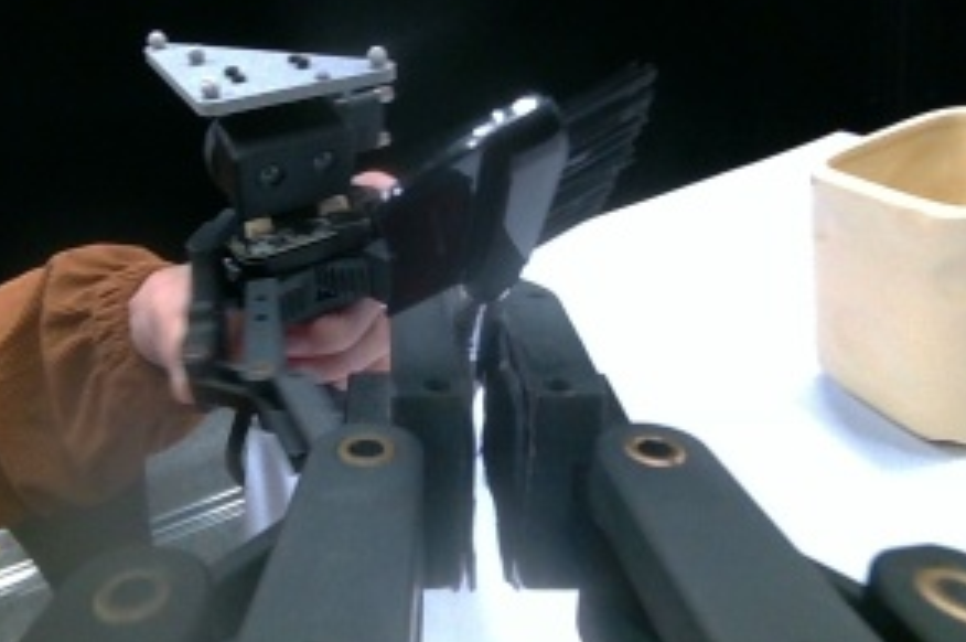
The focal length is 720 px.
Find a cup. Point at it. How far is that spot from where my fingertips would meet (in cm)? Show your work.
Where the fingertips would meet: pixel (462, 332), depth ≈ 11.2 cm
Cup: pixel (964, 276), depth ≈ 24.8 cm
Ahead = object depth − fingertip depth = 24.8 − 11.2 = 13.6 cm
Right of the fingertips ≈ 18.5 cm
Down from the fingertips ≈ -1.1 cm
Total distance = √(ahead² + right² + down²) = √(13.6² + 18.5² + (-1.1)²) = 23.0 cm
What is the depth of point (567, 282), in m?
0.494
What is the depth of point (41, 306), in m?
0.334
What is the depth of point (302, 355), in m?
0.266
